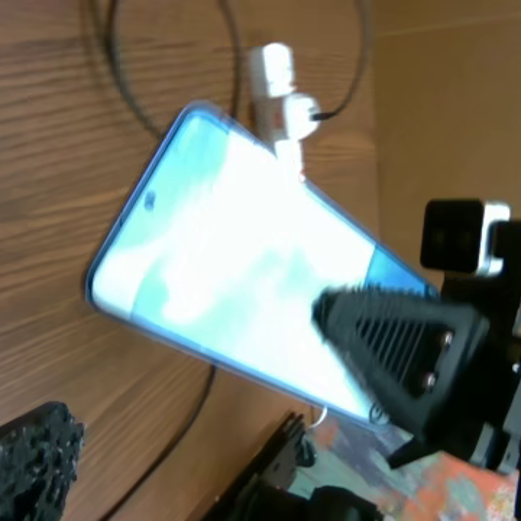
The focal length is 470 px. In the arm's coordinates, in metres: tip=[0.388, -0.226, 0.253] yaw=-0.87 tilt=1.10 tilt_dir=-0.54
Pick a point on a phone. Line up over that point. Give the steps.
Phone: at (226, 248)
Going straight down, the gripper lands: left of the picture
Gap right in the picture ≈ 0.060 m
Gap up in the picture ≈ 0.026 m
Picture right, in the arm's axes = (cos(yaw), sin(yaw)) = (cos(-0.87), sin(-0.87)) = (0.645, -0.764)
Picture up, in the arm's axes = (-sin(yaw), cos(yaw)) = (0.764, 0.645)
Move = gap right × picture right + gap up × picture up = 0.060 × (0.645, -0.764) + 0.026 × (0.764, 0.645) = (0.059, -0.029) m
Target = tip + move = (0.388, -0.226) + (0.059, -0.029) = (0.447, -0.255) m
Length of the move = √(0.059² + (-0.029)²) = 0.066 m
Lined up before the move (within 0.02 m)? 0.066 ≥ 0.02, so no
